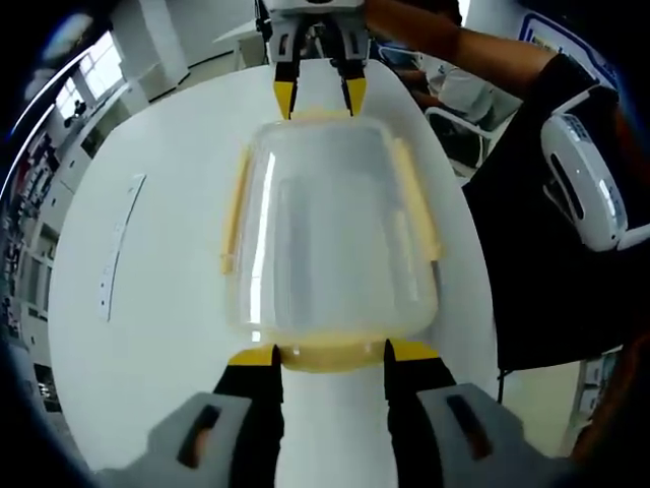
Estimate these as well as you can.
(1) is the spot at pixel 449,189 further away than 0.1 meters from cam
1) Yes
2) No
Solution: 1
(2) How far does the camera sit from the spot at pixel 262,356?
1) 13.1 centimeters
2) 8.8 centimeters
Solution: 2
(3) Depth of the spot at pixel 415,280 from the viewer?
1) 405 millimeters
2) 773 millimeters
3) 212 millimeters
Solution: 3
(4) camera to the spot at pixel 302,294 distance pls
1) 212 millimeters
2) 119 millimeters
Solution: 1
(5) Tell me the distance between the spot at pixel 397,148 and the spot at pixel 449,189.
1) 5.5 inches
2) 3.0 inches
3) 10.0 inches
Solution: 1
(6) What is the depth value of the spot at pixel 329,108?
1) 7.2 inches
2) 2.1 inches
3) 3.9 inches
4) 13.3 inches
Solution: 4
